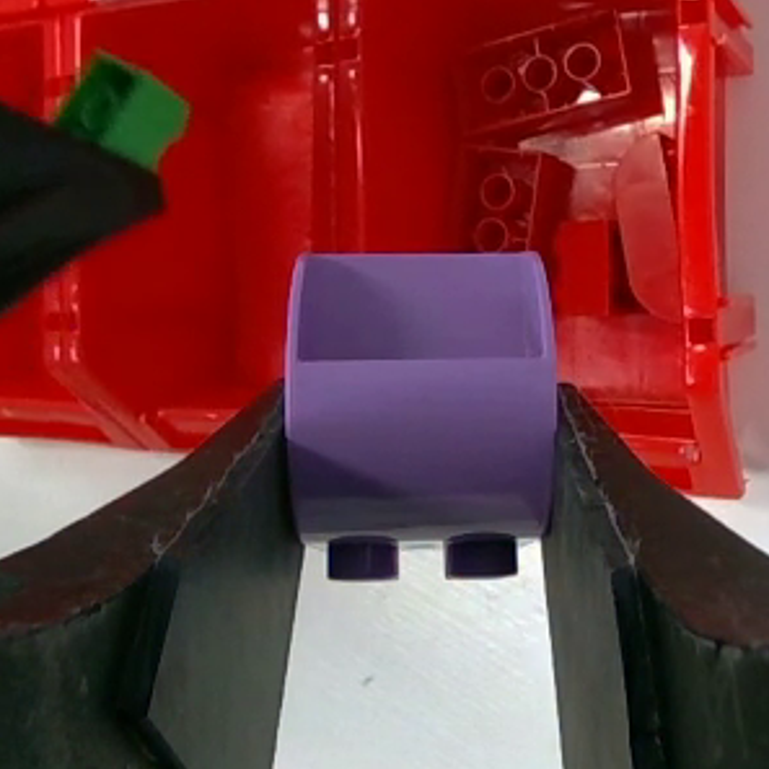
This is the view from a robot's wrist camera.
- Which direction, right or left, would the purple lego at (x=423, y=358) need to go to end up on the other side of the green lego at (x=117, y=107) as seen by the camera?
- left
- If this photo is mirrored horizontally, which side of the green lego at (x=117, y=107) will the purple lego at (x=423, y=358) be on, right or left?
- left
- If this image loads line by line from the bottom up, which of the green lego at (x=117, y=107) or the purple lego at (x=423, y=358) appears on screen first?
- the purple lego
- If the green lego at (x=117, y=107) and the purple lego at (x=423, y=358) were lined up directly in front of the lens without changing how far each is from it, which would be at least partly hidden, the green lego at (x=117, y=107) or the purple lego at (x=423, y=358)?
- the green lego
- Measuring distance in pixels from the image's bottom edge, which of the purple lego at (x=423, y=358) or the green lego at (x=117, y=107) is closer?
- the purple lego
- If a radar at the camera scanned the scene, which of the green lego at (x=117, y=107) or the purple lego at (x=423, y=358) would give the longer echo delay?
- the green lego
